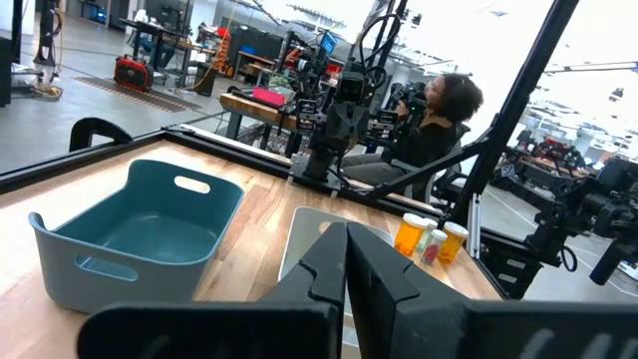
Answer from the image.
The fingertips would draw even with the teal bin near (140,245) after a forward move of 9 inches.
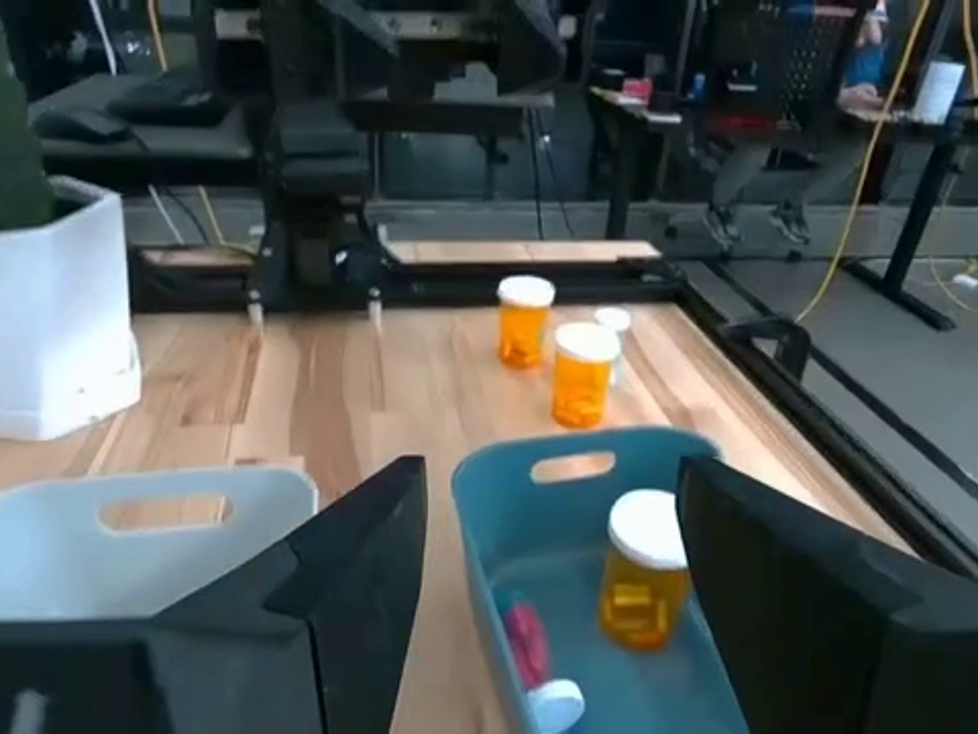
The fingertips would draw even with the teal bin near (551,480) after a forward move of 8 inches.
